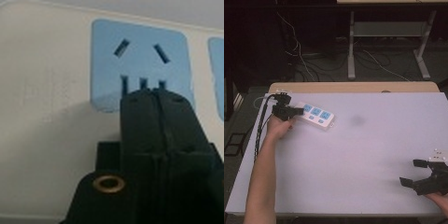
* **the point at (145, 154) camera range:** 7.7 cm.
* **the point at (214, 4) depth (from camera):** 18.9 cm.
* **distance the point at (214, 4) to the point at (131, 195):** 14.6 cm.
